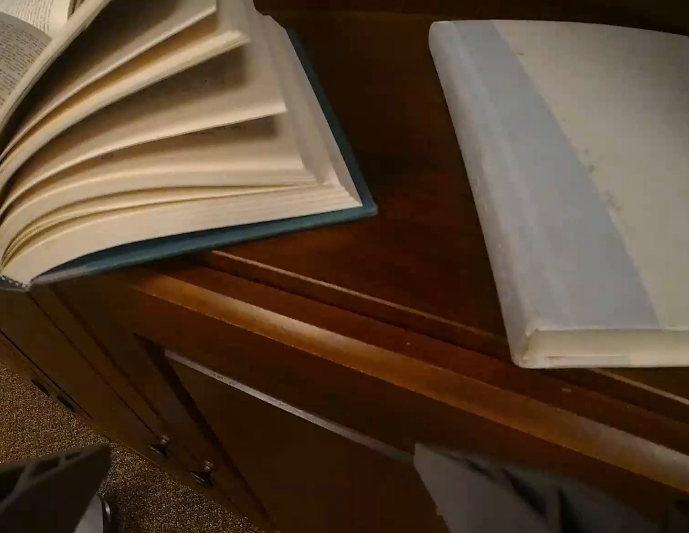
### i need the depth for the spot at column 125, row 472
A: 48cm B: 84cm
B

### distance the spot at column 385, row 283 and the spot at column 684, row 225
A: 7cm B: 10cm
B

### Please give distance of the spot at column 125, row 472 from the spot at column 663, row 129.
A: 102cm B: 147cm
A

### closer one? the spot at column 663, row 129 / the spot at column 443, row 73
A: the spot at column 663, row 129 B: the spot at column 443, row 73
A

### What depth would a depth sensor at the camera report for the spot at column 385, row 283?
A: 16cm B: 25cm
A

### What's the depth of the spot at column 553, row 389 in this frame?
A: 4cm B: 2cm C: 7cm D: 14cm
D

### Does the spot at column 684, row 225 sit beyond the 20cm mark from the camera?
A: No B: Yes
A

